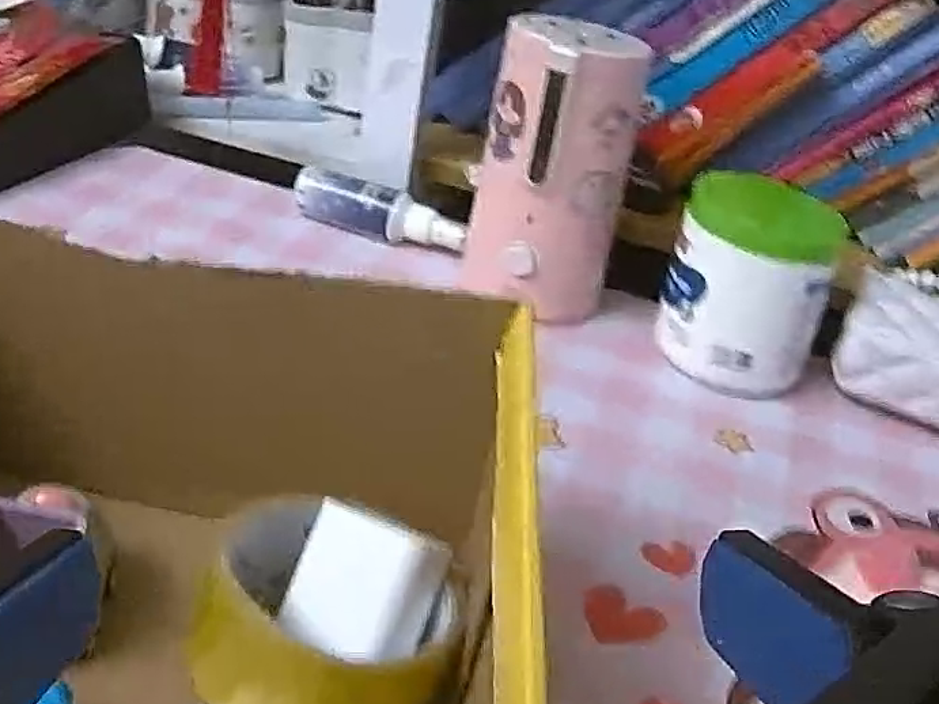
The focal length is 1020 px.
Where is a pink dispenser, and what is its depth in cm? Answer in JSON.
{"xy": [561, 161], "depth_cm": 53.6}
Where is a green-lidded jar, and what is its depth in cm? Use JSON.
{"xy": [752, 283], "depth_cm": 50.8}
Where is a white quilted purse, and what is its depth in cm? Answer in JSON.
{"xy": [935, 371], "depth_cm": 50.6}
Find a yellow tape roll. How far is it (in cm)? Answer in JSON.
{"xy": [317, 684], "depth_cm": 27.5}
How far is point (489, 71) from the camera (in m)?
0.717
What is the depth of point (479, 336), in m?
0.343
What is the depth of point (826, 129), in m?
0.632
